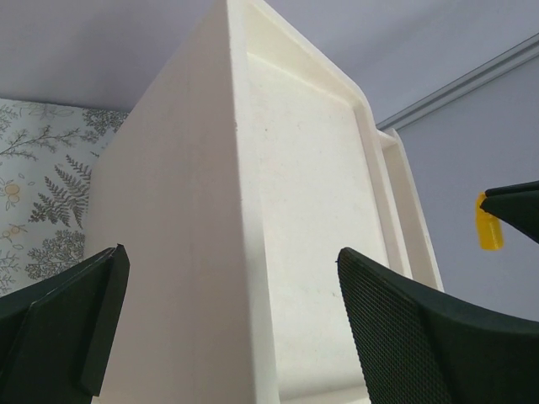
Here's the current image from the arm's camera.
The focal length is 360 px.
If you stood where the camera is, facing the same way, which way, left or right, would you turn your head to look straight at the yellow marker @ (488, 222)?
right
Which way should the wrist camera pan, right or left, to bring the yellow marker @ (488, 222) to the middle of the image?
right
